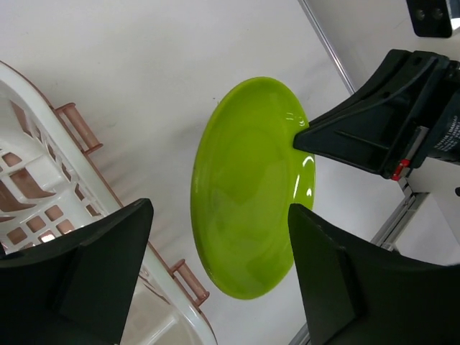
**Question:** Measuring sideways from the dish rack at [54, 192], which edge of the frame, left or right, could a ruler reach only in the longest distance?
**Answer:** right

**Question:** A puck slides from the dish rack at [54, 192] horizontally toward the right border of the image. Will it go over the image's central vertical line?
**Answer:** yes

